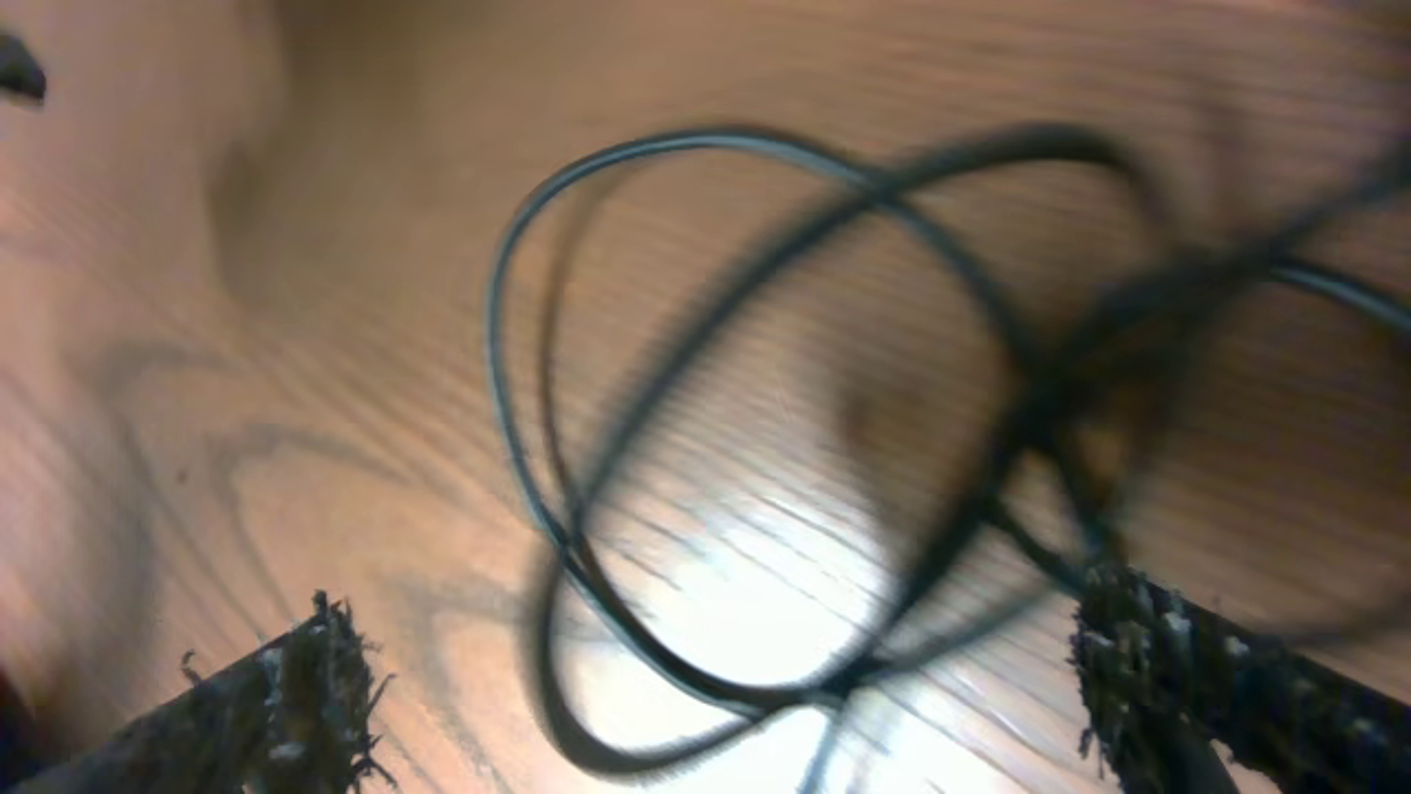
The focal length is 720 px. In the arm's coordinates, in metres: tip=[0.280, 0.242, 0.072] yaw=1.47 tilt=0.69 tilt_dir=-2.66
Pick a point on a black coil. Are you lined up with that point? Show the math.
Black coil: pixel (1134, 338)
Going straight down, the gripper lands at: (844, 584)
Offset right in the image: about 0.063 m
Offset up in the image: about 0.053 m
Image right, in the arm's axes = (cos(yaw), sin(yaw)) = (cos(1.47), sin(1.47)) = (0.101, 0.995)
Image up, in the arm's axes = (-sin(yaw), cos(yaw)) = (-0.995, 0.101)
Move = offset right * image right + offset up * image up = 0.063 * (0.101, 0.995) + 0.053 * (-0.995, 0.101) = (-0.046, 0.068) m
Goal = tip + move = (0.280, 0.242) + (-0.046, 0.068) = (0.234, 0.310) m
Length of the move = sqrt((-0.046)^2 + 0.068^2) = 0.082 m
Lined up (within 0.02 m)? 0.082 >= 0.02, so no
